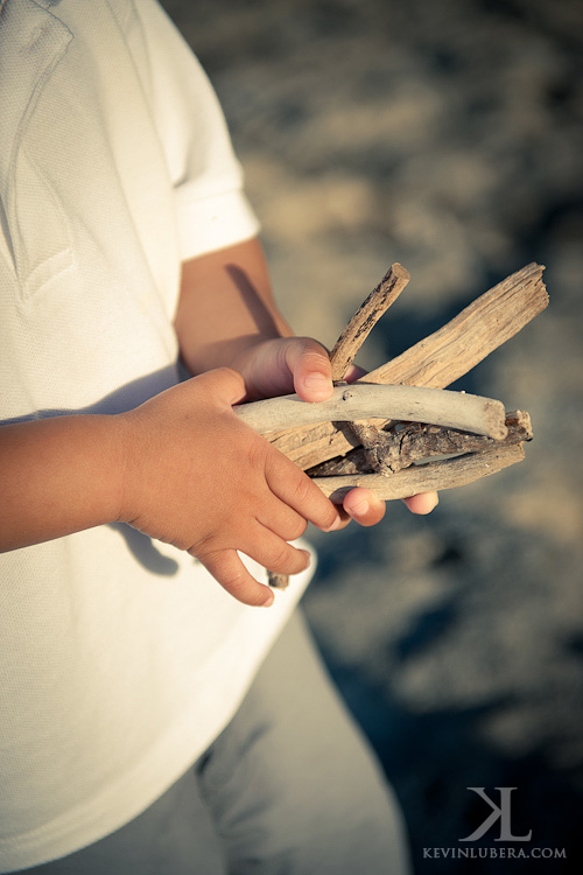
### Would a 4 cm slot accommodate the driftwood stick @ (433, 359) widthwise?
Yes.

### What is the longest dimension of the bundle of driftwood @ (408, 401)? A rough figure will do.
17 cm.

